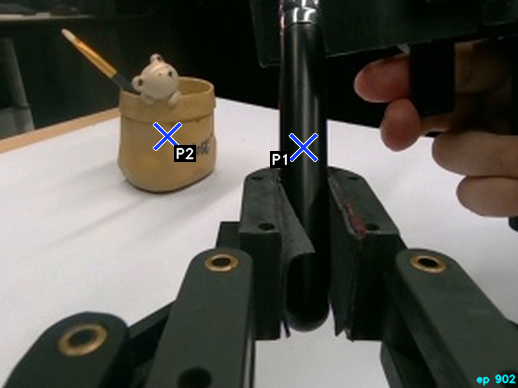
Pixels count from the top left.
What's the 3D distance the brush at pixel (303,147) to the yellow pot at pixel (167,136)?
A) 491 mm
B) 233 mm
B)
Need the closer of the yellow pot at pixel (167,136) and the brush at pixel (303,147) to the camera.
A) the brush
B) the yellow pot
A)
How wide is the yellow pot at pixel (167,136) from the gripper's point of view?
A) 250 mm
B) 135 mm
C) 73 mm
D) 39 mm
C)
